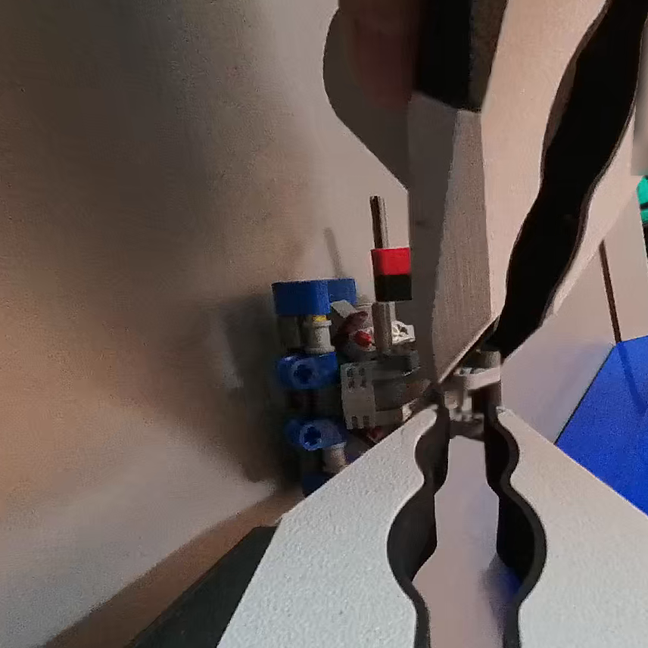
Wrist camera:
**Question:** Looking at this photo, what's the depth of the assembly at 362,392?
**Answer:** ~15.4 centimetres

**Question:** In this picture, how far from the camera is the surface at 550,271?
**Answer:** ~14.1 centimetres

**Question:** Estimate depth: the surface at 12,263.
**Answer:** ~13.8 centimetres

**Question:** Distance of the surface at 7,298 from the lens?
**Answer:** ~13.6 centimetres

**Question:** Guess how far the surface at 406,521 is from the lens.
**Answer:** ~9.3 centimetres

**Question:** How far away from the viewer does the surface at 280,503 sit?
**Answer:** ~17.2 centimetres

